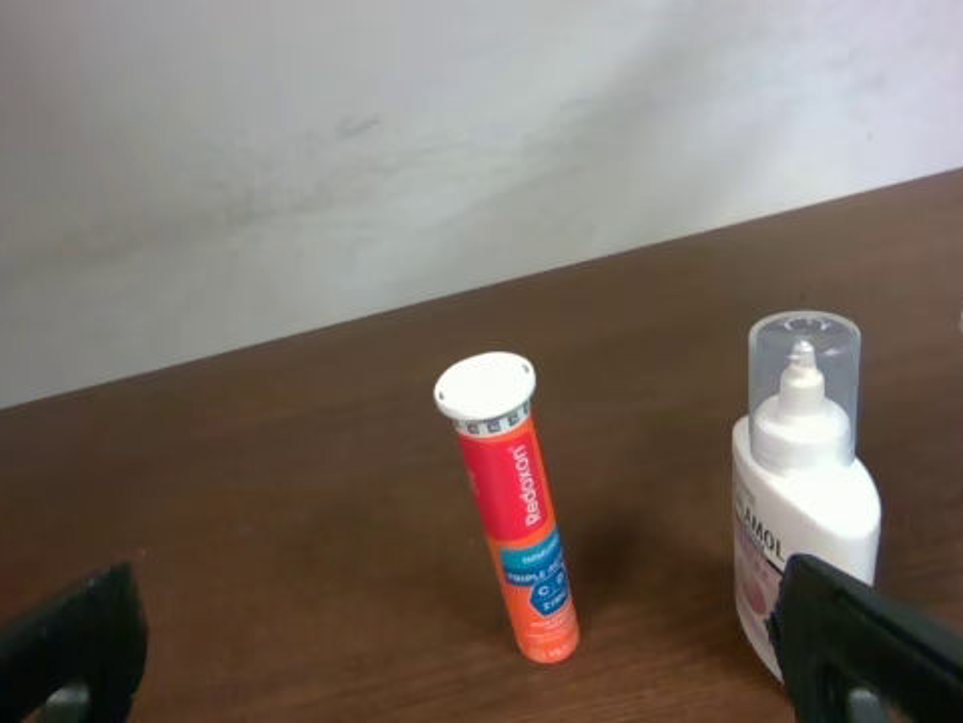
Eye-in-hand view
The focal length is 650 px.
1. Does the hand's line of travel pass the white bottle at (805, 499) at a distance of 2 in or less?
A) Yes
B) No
B
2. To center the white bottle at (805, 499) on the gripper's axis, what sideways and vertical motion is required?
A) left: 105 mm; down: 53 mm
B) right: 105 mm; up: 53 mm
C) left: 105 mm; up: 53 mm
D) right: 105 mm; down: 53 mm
D
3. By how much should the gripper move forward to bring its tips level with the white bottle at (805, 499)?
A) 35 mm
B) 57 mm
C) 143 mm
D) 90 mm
D
